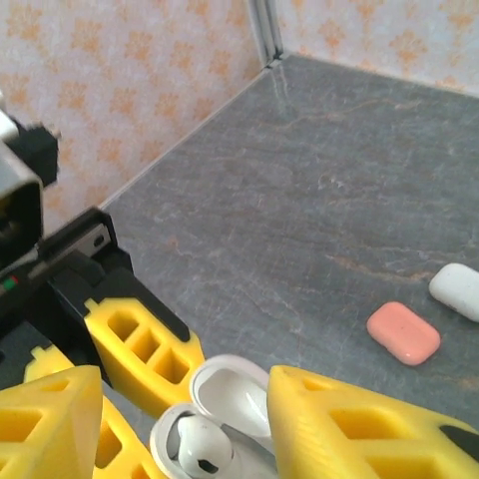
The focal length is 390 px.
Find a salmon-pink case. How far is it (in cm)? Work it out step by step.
Location: (401, 332)
Edge pixels: (389, 350), (417, 316)
Span in pixels = sqrt((417 - 389)**2 + (350 - 316)**2) = 44 px
Real span ~ 4.4 cm
Depth = focal length * real span / span in pixels = 390 * 4.4 / 44 = 39.0 cm
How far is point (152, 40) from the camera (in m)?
0.68
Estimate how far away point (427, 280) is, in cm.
40.8
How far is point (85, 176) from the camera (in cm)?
73.7
